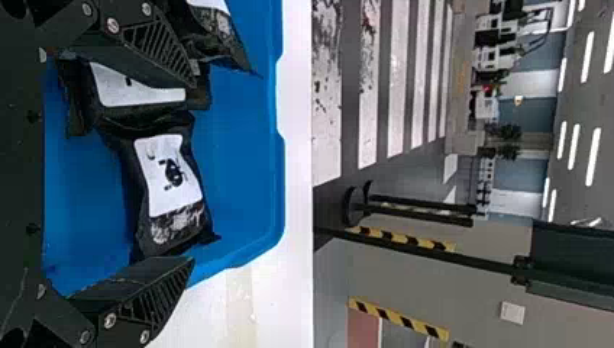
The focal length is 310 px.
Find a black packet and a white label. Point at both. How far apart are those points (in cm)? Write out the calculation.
Black packet: pixel (149, 141), depth ≈ 25.2 cm
White label: pixel (173, 187), depth ≈ 26.6 cm
Gap across the image ≈ 4.0 cm
Depth gap = 26.6 - 25.2 = 1.4 cm
Total distance = √(gap across the image² + depth gap²) = √(4.0² + 1.4²) = 4.2 cm
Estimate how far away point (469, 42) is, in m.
6.393
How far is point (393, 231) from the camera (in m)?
2.490
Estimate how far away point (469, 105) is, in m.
8.225
